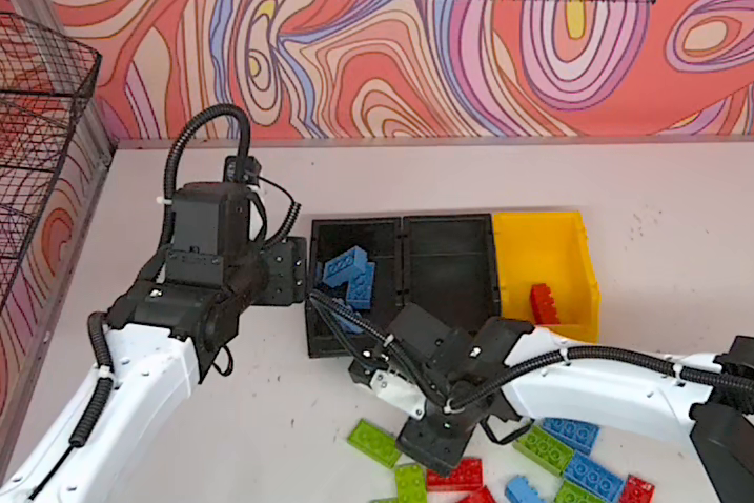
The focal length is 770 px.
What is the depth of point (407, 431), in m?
0.80
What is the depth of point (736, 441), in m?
0.49
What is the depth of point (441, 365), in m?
0.71
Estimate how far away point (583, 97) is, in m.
1.23
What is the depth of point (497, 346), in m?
0.66
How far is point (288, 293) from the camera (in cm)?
76.4
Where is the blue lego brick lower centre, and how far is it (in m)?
(600, 482), 0.866 m
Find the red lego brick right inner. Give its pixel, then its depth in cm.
(634, 496), 86.2 cm
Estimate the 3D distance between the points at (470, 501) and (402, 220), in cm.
37.4
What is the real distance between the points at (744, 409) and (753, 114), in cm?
82.5
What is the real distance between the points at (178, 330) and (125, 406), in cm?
7.1
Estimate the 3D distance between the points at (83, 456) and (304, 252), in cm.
34.0
